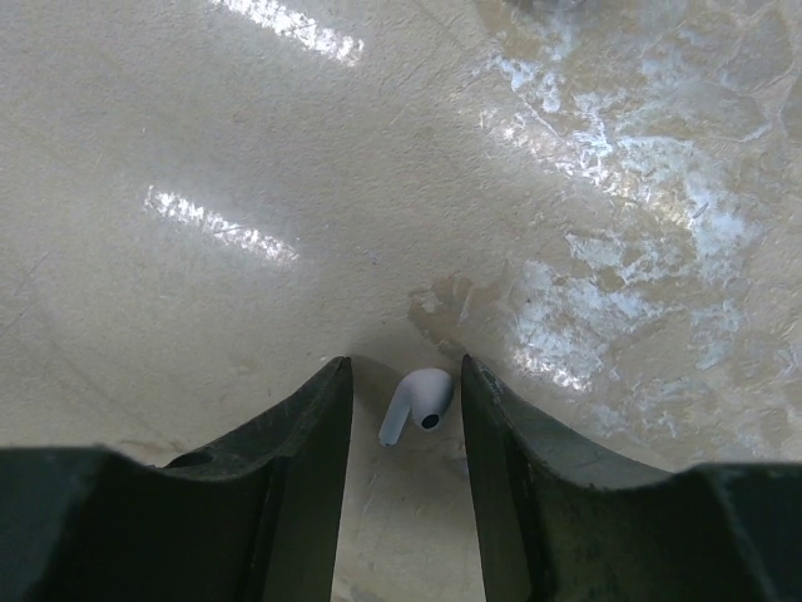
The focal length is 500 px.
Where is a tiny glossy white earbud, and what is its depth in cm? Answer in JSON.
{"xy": [424, 394], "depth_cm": 15.2}
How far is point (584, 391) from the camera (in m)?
0.15
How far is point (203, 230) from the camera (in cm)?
14.3
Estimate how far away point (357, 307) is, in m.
0.15
